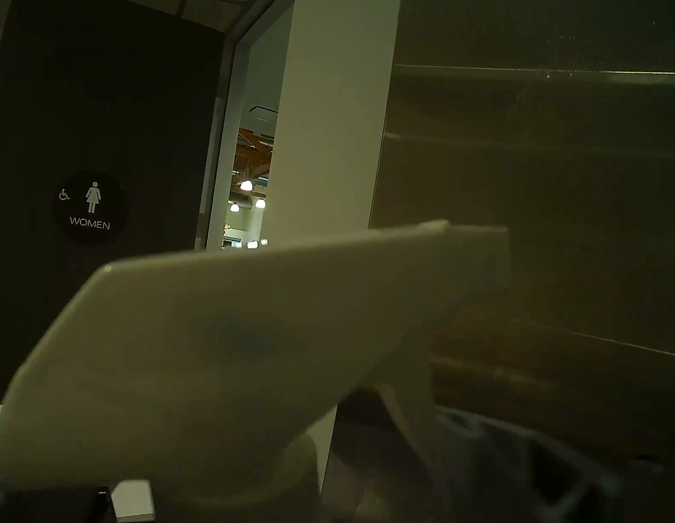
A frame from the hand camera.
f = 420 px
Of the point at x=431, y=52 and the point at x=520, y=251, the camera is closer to the point at x=520, y=251.
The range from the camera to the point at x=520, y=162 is 18 centimeters.
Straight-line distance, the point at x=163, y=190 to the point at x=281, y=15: 86 centimeters.
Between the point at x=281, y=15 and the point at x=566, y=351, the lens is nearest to the point at x=566, y=351.
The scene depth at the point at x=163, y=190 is 167 centimeters.
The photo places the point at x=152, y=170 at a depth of 164 centimeters.
